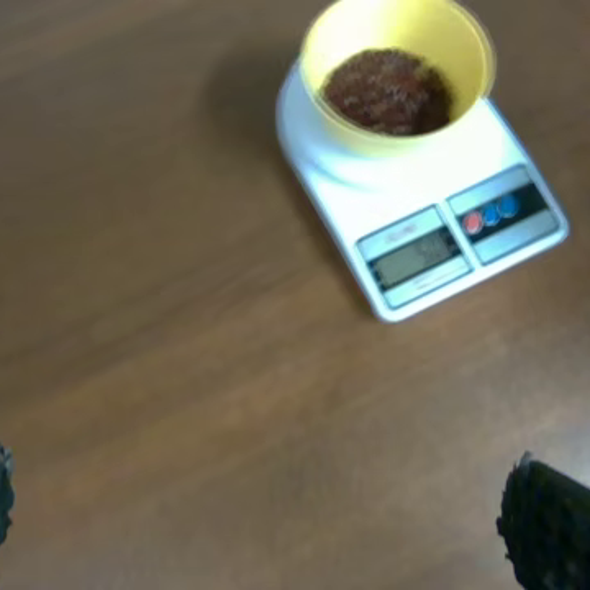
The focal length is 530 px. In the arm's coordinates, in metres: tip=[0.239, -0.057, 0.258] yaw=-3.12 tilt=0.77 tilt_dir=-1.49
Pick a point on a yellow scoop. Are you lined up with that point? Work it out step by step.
Yellow scoop: pixel (426, 27)
Spot straight below the gripper: (286, 473)
Error right in the image: about 0.099 m
Error up in the image: about 0.295 m
Image right, in the arm's axes = (cos(yaw), sin(yaw)) = (cos(-3.12), sin(-3.12)) = (-1.000, -0.022)
Image up, in the arm's axes = (-sin(yaw), cos(yaw)) = (0.022, -1.000)
Move = error right * image right + error up * image up = 0.099 * (-1.000, -0.022) + 0.295 * (0.022, -1.000) = (-0.093, -0.297) m
Target = tip + move = (0.239, -0.057) + (-0.093, -0.297) = (0.146, -0.354) m
Distance to move = sqrt((-0.093)^2 + (-0.297)^2) = 0.311 m
Lined up (within 0.02 m)? 0.311 >= 0.02, so no
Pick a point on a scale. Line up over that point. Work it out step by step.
Scale: pixel (441, 213)
Spot straight below the gripper: (286, 473)
Error right in the image: about 0.111 m
Error up in the image: about 0.176 m
Image right, in the arm's axes = (cos(yaw), sin(yaw)) = (cos(-3.12), sin(-3.12)) = (-1.000, -0.022)
Image up, in the arm's axes = (-sin(yaw), cos(yaw)) = (0.022, -1.000)
Move = error right * image right + error up * image up = 0.111 * (-1.000, -0.022) + 0.176 * (0.022, -1.000) = (-0.107, -0.178) m
Target = tip + move = (0.239, -0.057) + (-0.107, -0.178) = (0.132, -0.235) m
Distance to move = sqrt((-0.107)^2 + (-0.178)^2) = 0.208 m
Lined up already (within 0.02 m)? 0.208 >= 0.02, so no
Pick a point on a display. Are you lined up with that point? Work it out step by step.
Display: pixel (423, 253)
Spot straight below the gripper: (286, 473)
Error right in the image: about 0.096 m
Error up in the image: about 0.147 m
Image right, in the arm's axes = (cos(yaw), sin(yaw)) = (cos(-3.12), sin(-3.12)) = (-1.000, -0.022)
Image up, in the arm's axes = (-sin(yaw), cos(yaw)) = (0.022, -1.000)
Move = error right * image right + error up * image up = 0.096 * (-1.000, -0.022) + 0.147 * (0.022, -1.000) = (-0.093, -0.149) m
Target = tip + move = (0.239, -0.057) + (-0.093, -0.149) = (0.146, -0.206) m
Distance to move = sqrt((-0.093)^2 + (-0.149)^2) = 0.176 m
Lined up (within 0.02 m)? 0.176 >= 0.02, so no
